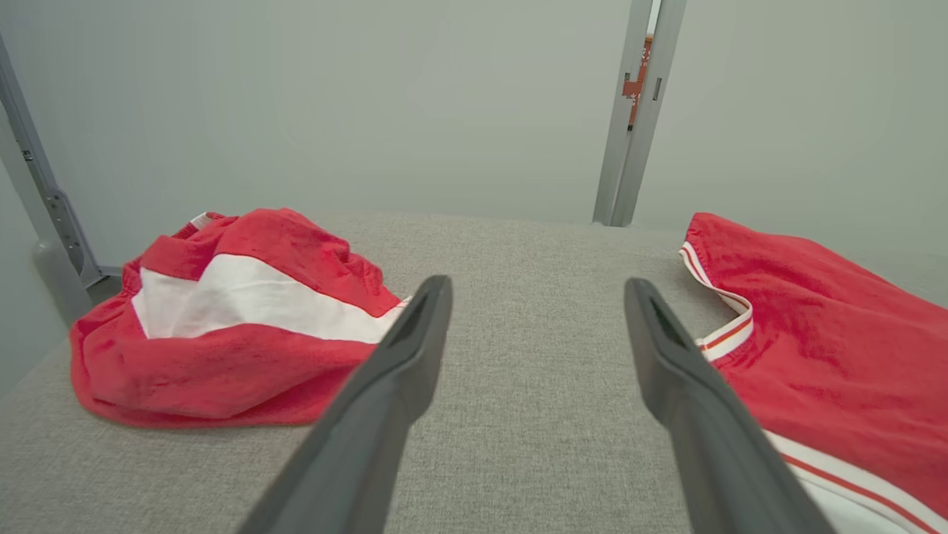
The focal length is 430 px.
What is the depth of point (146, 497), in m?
0.188
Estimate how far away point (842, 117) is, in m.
0.718
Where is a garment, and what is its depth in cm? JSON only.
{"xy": [252, 311], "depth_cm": 20.5}
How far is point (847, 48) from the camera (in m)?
0.663
